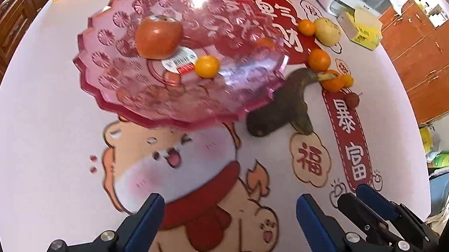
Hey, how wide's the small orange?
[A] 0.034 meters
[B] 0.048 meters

[A] 0.034 meters

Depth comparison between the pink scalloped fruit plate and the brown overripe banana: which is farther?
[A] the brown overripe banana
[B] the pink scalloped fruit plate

[A] the brown overripe banana

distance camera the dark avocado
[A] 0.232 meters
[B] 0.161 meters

[A] 0.232 meters

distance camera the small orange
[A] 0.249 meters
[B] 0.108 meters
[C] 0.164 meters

[A] 0.249 meters

